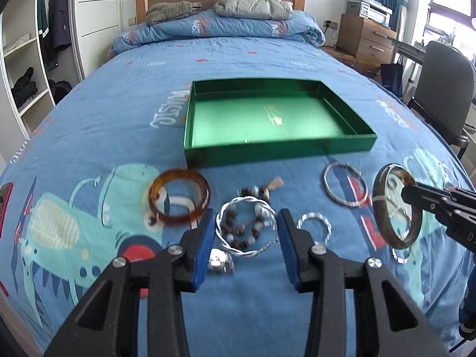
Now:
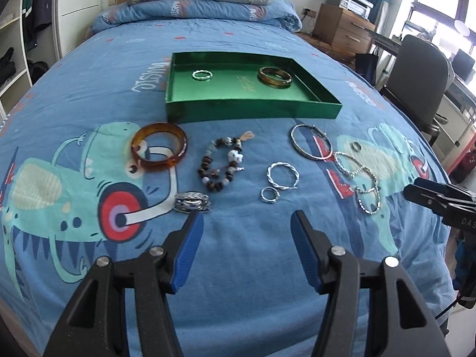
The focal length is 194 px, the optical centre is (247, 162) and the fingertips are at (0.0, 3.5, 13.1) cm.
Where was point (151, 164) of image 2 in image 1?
[170, 219]
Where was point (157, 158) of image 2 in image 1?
[177, 212]
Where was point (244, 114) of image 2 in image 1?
[272, 155]
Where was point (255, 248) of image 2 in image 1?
[280, 311]
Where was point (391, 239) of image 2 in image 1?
[419, 285]
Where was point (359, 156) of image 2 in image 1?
[394, 195]
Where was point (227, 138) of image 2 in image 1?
[254, 187]
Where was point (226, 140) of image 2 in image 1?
[253, 190]
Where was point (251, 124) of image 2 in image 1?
[280, 167]
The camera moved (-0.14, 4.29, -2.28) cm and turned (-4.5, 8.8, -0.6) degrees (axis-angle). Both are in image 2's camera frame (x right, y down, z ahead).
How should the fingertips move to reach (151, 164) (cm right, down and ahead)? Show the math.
In image 1: (170, 219)
Lens distortion: too large to triangulate
Estimated depth ≈ 20.3 cm
Right of the camera ≈ -11.1 cm
Down from the camera ≈ 0.3 cm
From the fingertips = (right, down, depth) − fingertips = (-11.1, 0.3, 20.3) − (0.0, 3.5, 13.1) = (-11.1, -3.2, 7.2) cm
Between the fingers? no
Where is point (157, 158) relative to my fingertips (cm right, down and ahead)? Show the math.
In image 1: (177, 212)
Lens distortion: too large to triangulate
Estimated depth ≈ 21.9 cm
Right of the camera ≈ -11.0 cm
Down from the camera ≈ -0.5 cm
From the fingertips = (right, down, depth) − fingertips = (-11.0, -0.5, 21.9) − (0.0, 3.5, 13.1) = (-11.0, -4.0, 8.8) cm
Between the fingers? no
